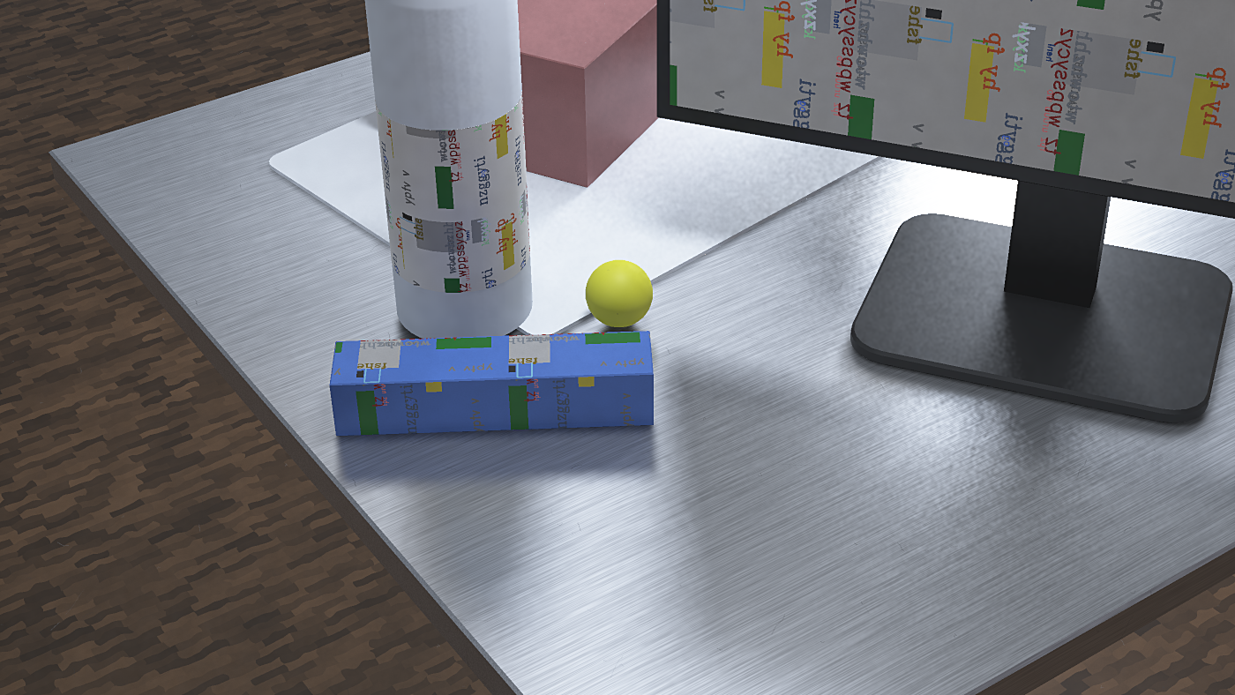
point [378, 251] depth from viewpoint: 130 cm
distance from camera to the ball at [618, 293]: 119 cm
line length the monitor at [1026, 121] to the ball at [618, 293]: 27 cm
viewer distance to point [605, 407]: 113 cm
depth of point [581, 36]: 133 cm
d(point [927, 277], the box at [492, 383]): 31 cm
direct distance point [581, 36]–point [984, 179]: 30 cm
